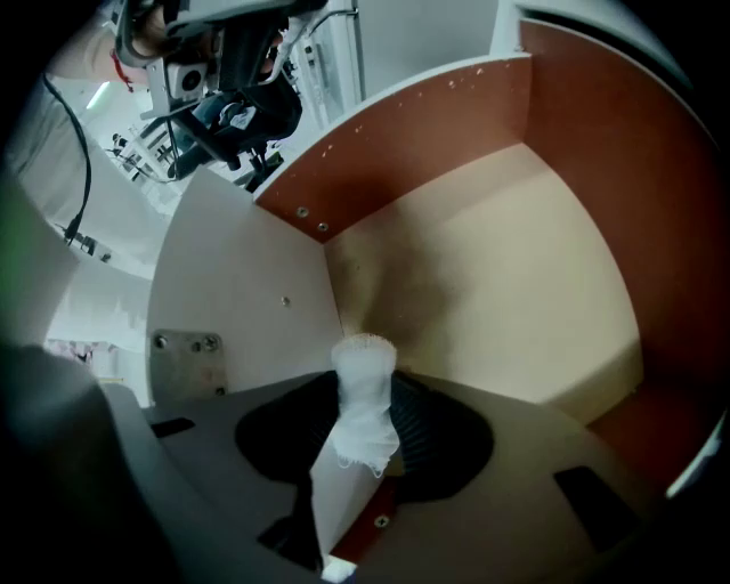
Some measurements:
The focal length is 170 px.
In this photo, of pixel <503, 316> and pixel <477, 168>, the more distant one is pixel <477, 168>.
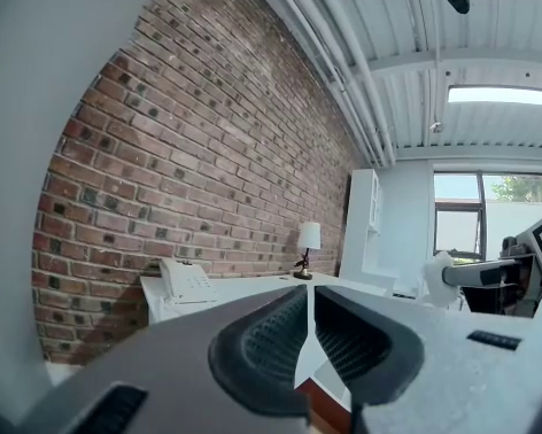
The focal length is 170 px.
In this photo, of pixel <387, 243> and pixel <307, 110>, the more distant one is pixel <387, 243>.
